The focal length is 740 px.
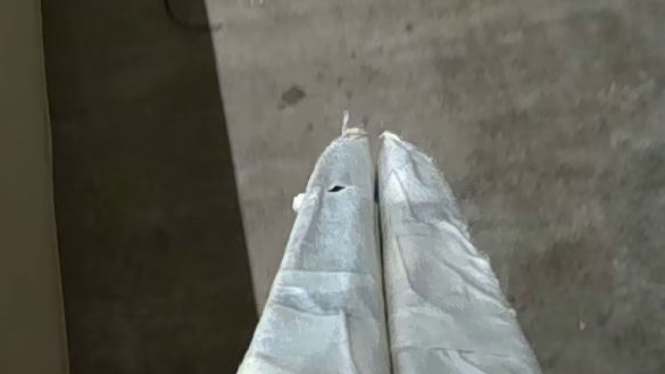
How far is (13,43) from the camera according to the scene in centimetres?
49.0

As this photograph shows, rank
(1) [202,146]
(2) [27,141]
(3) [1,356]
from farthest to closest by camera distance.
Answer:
(1) [202,146], (2) [27,141], (3) [1,356]

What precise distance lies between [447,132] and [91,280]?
1.213 ft

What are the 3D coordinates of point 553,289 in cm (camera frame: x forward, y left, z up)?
(68.4, -20.2, -9.4)

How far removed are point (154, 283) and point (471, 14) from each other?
0.421 m

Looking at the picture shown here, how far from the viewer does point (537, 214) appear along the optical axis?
70.5 cm

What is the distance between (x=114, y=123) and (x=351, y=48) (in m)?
0.252

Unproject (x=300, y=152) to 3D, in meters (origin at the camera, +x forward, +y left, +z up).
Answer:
(0.720, 0.032, 0.033)

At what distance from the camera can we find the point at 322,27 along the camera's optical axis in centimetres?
76.4

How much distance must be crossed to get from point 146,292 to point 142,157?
0.441ft

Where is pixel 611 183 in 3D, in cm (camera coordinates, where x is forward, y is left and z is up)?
(71.5, -26.6, 0.3)

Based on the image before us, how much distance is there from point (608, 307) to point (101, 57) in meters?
0.551

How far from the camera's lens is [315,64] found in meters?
0.751

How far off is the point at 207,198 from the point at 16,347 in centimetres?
32.3

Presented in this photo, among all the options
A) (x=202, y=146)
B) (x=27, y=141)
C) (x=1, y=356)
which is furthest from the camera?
(x=202, y=146)

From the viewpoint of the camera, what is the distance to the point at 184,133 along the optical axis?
0.724 m

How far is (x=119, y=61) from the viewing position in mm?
748

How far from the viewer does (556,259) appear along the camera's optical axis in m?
0.692

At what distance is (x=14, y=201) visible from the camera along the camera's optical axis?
17.07 inches

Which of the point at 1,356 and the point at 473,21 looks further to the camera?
the point at 473,21

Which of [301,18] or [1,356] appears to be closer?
[1,356]

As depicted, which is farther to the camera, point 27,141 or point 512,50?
point 512,50

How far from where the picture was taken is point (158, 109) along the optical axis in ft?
2.400
